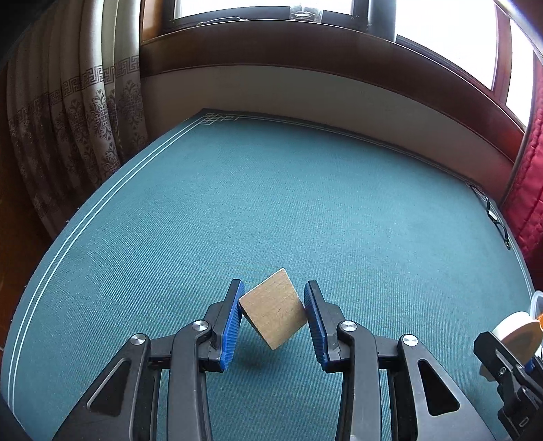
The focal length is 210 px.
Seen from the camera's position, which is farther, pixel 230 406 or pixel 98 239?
pixel 98 239

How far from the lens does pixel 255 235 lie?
0.191m

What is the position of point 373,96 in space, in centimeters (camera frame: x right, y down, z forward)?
(21.3, -26.4, 35.1)

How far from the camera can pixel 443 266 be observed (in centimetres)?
17.6

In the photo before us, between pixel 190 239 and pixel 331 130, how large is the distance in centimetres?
36.1

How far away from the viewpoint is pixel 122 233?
180mm

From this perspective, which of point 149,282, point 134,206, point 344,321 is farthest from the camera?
point 134,206

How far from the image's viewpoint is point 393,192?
26.4cm

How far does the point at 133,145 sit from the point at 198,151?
363 mm

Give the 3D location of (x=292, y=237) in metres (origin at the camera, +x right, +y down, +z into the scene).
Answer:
(0.019, 0.016, 0.192)

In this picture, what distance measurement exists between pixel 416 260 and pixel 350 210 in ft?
0.305

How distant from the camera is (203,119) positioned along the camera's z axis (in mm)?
406

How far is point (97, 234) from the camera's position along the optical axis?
17.5 cm

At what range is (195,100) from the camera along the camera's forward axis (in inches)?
17.41

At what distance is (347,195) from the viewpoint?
24.5 cm

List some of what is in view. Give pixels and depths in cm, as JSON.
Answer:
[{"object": "wooden block", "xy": [274, 313], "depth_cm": 10.0}, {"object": "green table", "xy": [307, 204], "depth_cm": 22.7}]

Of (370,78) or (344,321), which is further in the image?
(370,78)

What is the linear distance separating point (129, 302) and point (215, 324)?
10.8 cm
